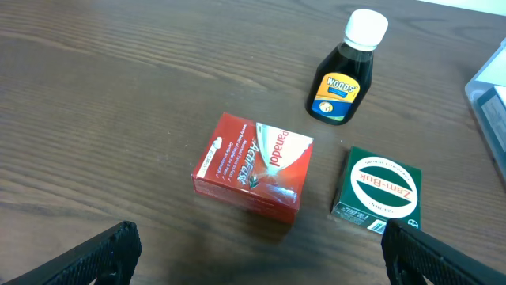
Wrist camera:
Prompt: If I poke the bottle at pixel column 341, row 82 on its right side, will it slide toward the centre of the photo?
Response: yes

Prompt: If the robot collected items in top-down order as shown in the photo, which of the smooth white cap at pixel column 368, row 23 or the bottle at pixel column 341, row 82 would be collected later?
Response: the bottle

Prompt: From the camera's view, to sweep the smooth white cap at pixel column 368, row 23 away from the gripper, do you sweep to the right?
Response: yes

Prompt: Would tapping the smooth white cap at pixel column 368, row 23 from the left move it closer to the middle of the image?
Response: no

